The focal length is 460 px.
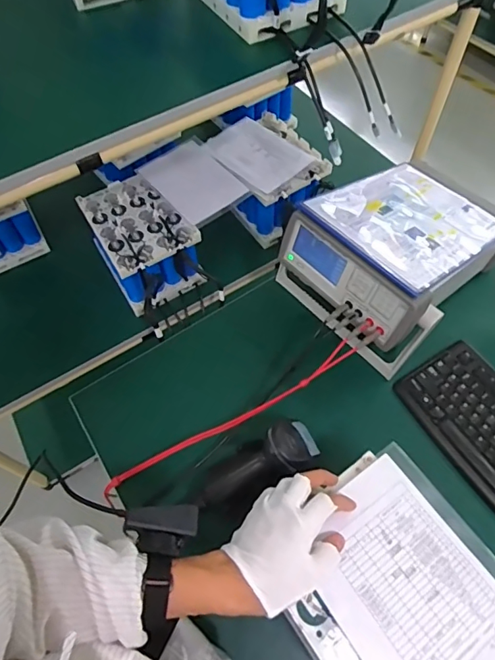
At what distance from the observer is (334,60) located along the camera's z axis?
678 millimetres

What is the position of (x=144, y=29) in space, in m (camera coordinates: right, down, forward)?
(-0.193, -0.565, 0.816)

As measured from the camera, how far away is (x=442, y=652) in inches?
18.26

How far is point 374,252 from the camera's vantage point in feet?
2.13

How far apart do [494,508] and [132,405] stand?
0.58 meters

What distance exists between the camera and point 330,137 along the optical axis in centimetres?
65.0

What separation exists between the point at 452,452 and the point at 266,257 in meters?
0.57

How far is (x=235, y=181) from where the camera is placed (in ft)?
3.15

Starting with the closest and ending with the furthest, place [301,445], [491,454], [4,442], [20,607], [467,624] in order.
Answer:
[20,607] < [467,624] < [301,445] < [491,454] < [4,442]

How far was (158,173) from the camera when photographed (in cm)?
97.6

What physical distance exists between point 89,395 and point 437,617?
0.57 meters

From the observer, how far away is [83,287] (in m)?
1.25

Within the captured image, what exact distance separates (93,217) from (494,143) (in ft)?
6.46

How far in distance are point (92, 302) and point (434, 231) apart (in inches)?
36.76

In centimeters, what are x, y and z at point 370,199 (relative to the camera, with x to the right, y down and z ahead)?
(20.0, -21.6, 74.7)

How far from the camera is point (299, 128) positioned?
4.126ft

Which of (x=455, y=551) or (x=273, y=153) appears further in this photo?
(x=273, y=153)

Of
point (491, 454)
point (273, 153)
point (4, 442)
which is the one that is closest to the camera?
point (491, 454)

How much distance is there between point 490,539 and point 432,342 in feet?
0.99

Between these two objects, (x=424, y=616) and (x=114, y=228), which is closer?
(x=424, y=616)

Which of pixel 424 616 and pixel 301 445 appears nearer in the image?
pixel 424 616

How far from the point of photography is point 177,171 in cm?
97.8

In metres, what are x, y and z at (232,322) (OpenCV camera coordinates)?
(-0.031, -0.018, 0.904)
